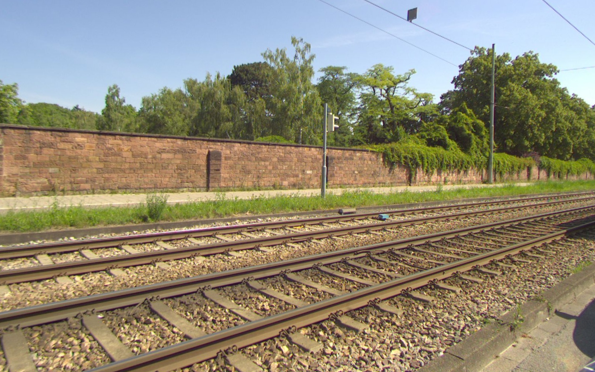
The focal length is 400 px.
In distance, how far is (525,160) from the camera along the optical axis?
137ft

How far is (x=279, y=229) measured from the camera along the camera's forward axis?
9.45 m

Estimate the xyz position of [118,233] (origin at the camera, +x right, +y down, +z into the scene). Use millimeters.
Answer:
(-3525, 908, 7680)

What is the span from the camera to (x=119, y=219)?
8.05m

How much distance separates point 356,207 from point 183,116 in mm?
55500

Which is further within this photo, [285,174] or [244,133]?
[244,133]

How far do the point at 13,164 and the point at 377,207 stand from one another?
37.2ft

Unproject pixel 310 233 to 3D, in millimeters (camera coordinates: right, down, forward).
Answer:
(261, 936, 8151)

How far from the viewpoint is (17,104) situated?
61470 mm

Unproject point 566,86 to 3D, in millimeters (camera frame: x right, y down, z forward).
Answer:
(43230, -15410, 65470)

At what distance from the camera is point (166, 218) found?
8.69 meters

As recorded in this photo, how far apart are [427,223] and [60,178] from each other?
11066mm

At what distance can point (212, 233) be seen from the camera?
830cm

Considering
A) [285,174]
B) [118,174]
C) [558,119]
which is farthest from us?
[558,119]

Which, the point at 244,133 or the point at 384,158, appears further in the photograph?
the point at 244,133

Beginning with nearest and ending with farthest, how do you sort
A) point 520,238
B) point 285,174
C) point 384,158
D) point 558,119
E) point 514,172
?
point 520,238 → point 285,174 → point 384,158 → point 514,172 → point 558,119

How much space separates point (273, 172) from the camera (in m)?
18.1

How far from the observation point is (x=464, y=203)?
15.9 metres

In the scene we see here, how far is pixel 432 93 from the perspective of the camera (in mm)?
44802

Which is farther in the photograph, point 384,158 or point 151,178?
point 384,158

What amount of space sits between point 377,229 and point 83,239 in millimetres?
6393

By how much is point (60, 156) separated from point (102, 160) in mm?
1263

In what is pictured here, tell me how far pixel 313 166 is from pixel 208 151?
19.5 ft
